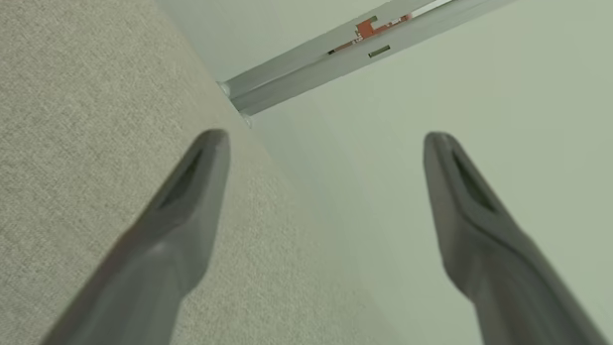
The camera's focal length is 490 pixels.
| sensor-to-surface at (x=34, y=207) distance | 216 mm |
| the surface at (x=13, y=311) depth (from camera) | 195 mm |
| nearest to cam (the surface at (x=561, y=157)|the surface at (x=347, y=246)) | the surface at (x=561, y=157) |
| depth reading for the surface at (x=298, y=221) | 505 mm |
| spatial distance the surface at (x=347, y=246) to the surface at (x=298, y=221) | 508 mm |
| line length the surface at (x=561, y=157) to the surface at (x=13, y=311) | 866 mm |
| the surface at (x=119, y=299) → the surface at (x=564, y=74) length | 826 mm |
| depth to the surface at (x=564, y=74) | 750 mm |
